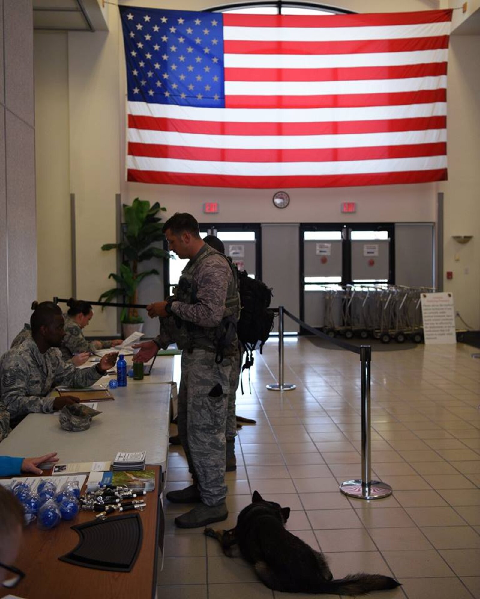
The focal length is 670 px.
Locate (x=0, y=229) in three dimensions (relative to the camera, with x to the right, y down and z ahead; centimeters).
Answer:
(-196, -58, 551)

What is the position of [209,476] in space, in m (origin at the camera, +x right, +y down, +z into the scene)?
(-0.18, 1.04, 3.95)

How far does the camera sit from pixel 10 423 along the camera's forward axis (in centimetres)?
371

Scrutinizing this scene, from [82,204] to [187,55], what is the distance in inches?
128

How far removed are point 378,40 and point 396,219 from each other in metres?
3.42

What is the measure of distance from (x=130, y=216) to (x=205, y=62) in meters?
3.06

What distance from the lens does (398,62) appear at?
12.1 m

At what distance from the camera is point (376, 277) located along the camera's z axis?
13.6m

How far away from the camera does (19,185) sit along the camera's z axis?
6.13 m

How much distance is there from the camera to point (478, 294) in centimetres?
1326

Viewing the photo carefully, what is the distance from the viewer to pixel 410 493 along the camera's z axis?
452cm

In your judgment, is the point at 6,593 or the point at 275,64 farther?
the point at 275,64

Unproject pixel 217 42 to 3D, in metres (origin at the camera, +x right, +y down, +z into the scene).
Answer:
(-0.40, -4.57, 11.88)

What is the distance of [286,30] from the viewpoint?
11.9 meters

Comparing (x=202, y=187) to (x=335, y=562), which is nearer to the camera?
(x=335, y=562)

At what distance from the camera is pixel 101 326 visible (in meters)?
12.4

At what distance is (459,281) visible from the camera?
522 inches

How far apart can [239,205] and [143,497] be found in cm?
1124

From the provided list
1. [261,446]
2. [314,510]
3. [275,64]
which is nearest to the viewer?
[314,510]

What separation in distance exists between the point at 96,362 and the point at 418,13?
9942 millimetres

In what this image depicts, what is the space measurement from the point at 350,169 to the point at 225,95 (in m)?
2.61

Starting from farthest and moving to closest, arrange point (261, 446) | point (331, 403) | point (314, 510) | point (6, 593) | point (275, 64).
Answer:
point (275, 64), point (331, 403), point (261, 446), point (314, 510), point (6, 593)

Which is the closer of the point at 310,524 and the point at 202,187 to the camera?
the point at 310,524
